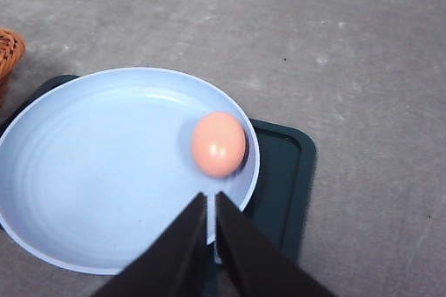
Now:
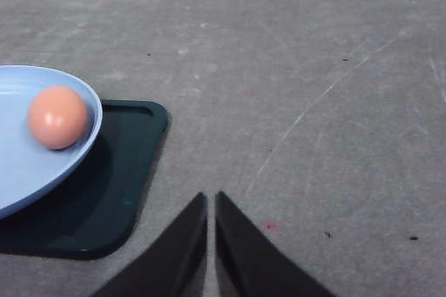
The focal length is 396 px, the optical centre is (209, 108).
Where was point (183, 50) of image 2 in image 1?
[322, 58]
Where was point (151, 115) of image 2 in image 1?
[299, 149]
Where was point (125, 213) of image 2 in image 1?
hidden
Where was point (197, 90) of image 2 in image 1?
[342, 117]
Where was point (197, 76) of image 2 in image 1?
[340, 98]
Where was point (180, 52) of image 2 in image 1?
[319, 60]
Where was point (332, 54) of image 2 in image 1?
out of view
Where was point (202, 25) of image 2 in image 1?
[340, 25]
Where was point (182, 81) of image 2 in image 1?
[324, 102]
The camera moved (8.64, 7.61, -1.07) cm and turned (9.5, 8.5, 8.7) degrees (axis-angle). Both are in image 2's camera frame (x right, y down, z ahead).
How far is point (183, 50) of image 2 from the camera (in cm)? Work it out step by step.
Match in image 1: (322, 58)
Lens distortion: small
Corrected for the turn = (322, 58) rotated by (-9.5, -8.5, -8.7) degrees = (256, 113)
Parallax in x = 256 - 183 = 73 px
Pixels from centre = 256 - 209 = 47 px
Depth = (focal length * move right - pixels from centre * move ahead) / parallax = (396 * 8.64 - 47 * (-1.07)) / 73 = (3421.44 - (-50.29)) / 73 = 3471.73 / 73 = 47.6 cm
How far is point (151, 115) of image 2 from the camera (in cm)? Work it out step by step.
Match in image 1: (299, 149)
Lens distortion: small
Corrected for the turn = (299, 149) rotated by (-9.5, -8.5, -8.7) degrees = (251, 205)
Parallax in x = 251 - 151 = 100 px
Pixels from centre = 251 - 209 = 42 px
Depth = (focal length * move right - pixels from centre * move ahead) / parallax = (396 * 8.64 - 42 * (-1.07)) / 100 = (3421.44 - (-44.94)) / 100 = 3466.38 / 100 = 34.7 cm
